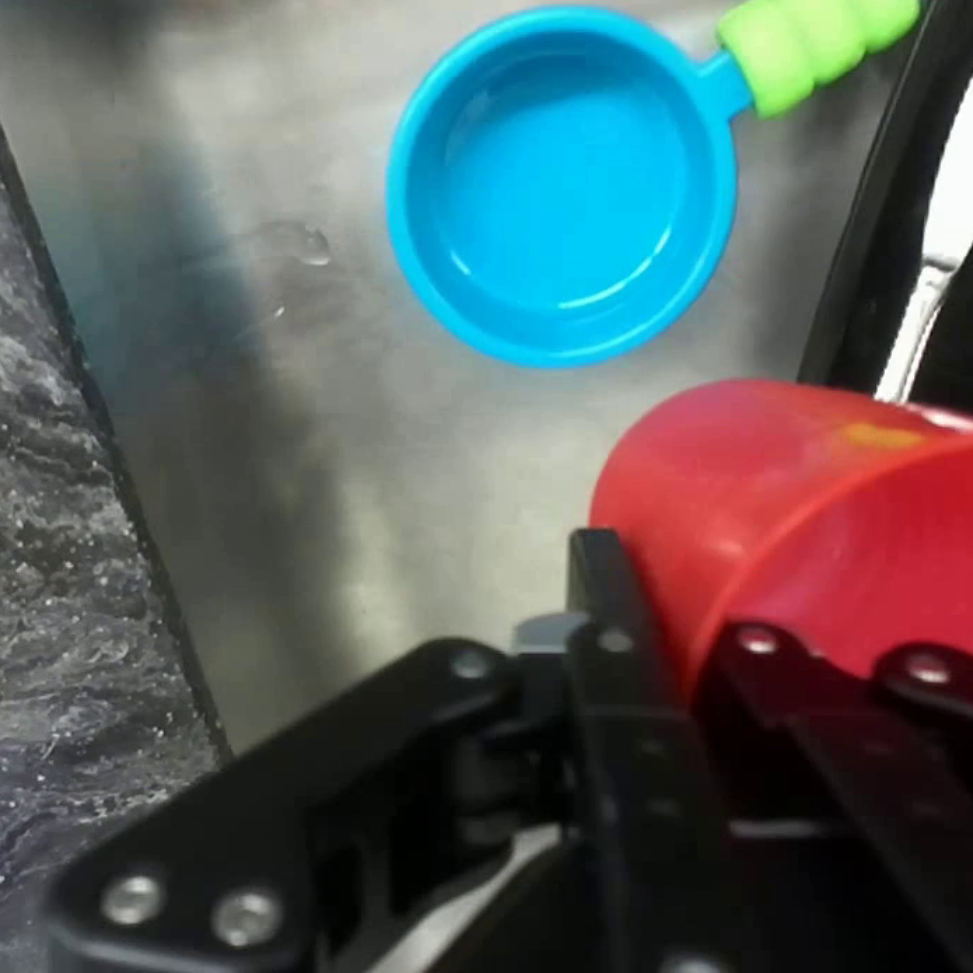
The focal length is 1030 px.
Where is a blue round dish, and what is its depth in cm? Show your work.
Position in the image: (566, 158)
Edge pixels: (392, 152), (731, 220)
Size in pixels = sqrt((731 - 392)^2 + (220 - 152)^2) = 346 px
Real size ≈ 11.8 cm
Depth = focal length * real size / size in pixels = 1030 * 11.8 / 346 = 35.1 cm
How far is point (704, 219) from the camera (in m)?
0.36
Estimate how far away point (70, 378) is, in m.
0.29
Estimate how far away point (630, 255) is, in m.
0.39
